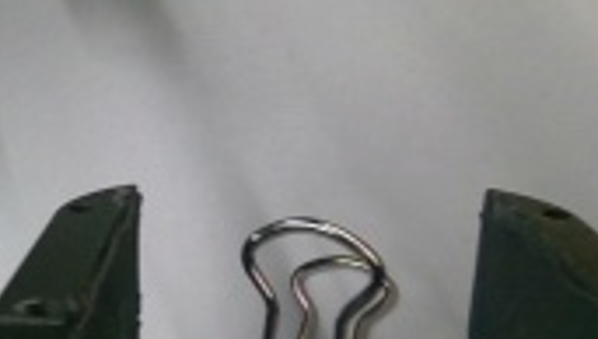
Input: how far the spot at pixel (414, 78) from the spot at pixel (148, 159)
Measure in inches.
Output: I get 2.3 inches.
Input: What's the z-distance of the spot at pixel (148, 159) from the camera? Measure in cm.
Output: I'd say 15.6 centimeters.
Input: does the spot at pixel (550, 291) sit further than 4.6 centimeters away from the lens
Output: Yes
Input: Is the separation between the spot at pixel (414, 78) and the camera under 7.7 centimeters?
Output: No
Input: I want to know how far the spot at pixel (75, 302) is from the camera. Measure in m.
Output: Estimated at 0.069 meters.
